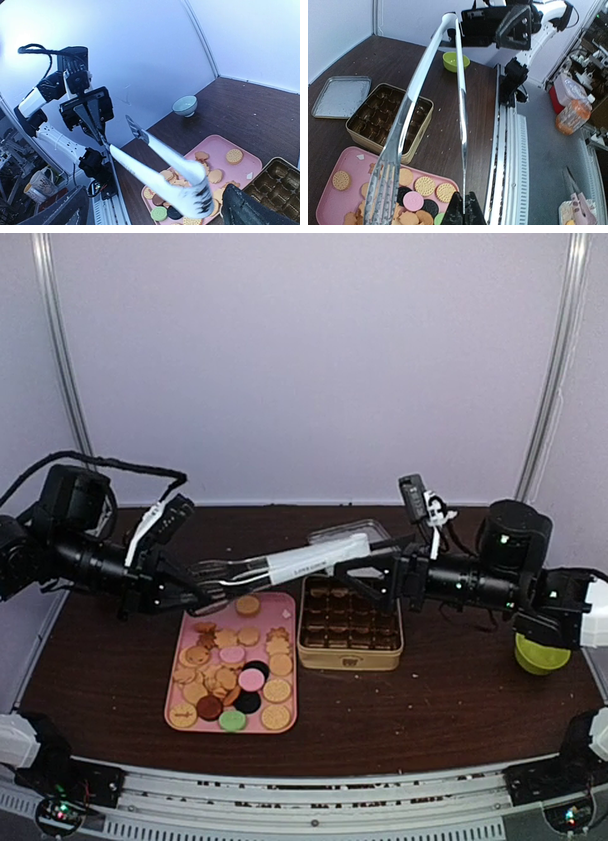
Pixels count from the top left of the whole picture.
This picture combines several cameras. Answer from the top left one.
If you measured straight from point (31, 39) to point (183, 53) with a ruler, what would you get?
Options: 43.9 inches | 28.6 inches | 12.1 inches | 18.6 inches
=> 28.6 inches
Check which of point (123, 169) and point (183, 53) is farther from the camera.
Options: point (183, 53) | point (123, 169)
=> point (183, 53)
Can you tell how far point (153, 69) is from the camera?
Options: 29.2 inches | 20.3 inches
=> 29.2 inches
